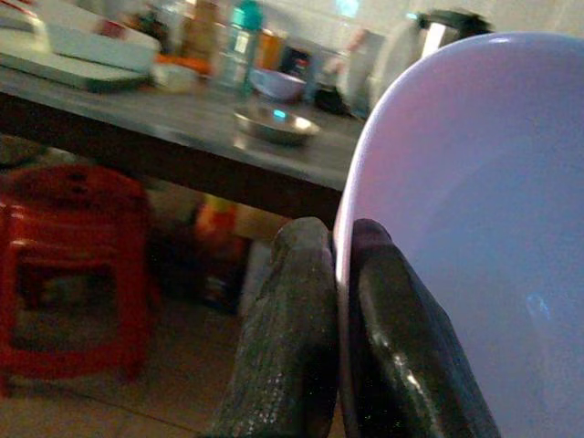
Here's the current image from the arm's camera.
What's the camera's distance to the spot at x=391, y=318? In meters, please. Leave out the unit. 0.061
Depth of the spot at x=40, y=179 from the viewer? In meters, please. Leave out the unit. 0.866
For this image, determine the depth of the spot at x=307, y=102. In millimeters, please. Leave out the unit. 1117
